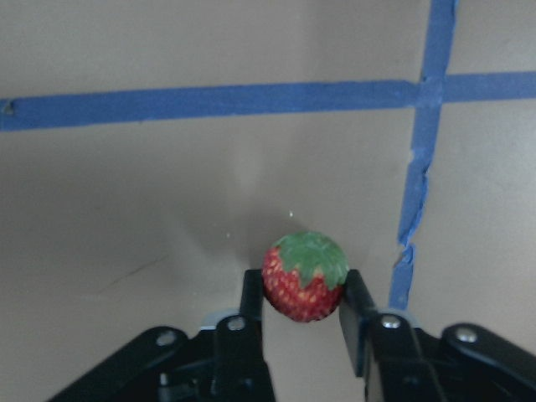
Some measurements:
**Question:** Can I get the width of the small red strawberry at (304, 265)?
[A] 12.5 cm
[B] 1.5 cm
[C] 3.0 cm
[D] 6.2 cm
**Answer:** C

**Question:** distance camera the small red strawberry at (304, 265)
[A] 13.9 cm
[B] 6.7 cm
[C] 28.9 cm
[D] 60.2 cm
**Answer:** A

